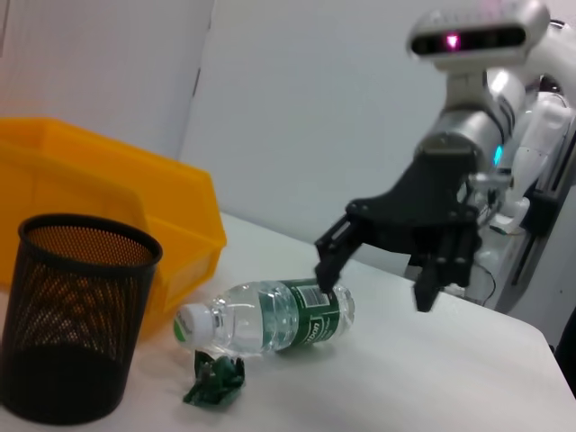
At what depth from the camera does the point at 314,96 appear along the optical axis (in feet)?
2.709

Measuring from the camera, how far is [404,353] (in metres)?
0.562

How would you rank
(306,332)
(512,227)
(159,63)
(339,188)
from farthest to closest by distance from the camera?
1. (512,227)
2. (339,188)
3. (159,63)
4. (306,332)

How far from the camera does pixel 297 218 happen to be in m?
0.869

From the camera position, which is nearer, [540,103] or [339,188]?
[339,188]

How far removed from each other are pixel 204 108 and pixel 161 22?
17.9 centimetres

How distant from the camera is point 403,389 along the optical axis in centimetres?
48.9

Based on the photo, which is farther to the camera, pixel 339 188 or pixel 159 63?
pixel 339 188

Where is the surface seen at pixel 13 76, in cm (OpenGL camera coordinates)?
(-24.1, 12.8, -49.8)

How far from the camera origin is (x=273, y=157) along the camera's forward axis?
33.79 inches

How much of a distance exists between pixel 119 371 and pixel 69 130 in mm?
294

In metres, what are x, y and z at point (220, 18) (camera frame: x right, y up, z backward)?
(-0.092, 0.302, -0.832)

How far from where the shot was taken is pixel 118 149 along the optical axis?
538 millimetres

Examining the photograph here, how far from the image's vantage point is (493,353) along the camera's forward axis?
24.88 inches

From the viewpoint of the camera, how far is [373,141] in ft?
2.694

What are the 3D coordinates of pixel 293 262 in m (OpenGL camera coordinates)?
(0.016, -0.059, -0.738)

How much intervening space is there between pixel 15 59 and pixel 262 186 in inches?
17.30

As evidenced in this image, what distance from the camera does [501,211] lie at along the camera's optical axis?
6.191ft

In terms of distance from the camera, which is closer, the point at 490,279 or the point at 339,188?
the point at 339,188

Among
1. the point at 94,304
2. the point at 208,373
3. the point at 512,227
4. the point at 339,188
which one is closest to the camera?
the point at 94,304

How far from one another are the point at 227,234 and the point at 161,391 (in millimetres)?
401

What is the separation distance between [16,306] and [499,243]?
1.818 metres

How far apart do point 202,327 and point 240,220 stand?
462 mm
